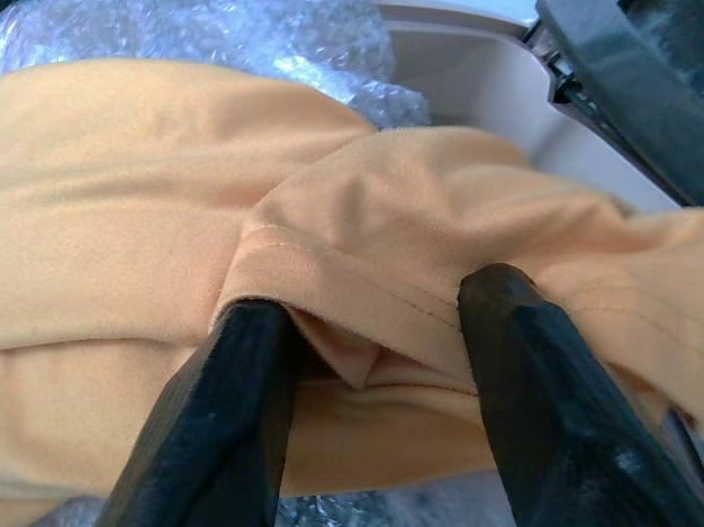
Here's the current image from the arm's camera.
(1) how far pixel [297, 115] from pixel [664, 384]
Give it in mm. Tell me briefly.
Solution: ~110 millimeters
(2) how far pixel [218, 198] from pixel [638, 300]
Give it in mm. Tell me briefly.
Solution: ~92 millimeters
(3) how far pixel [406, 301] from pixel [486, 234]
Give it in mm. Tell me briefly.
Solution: ~24 millimeters
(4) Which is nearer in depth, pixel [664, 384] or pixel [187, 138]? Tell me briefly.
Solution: Pixel [664, 384], by the look of it.
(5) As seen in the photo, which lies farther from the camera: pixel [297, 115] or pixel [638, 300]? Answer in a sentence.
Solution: The more distant is pixel [297, 115].
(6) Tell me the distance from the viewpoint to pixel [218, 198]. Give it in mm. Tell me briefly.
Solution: Roughly 108 millimeters from the viewpoint.
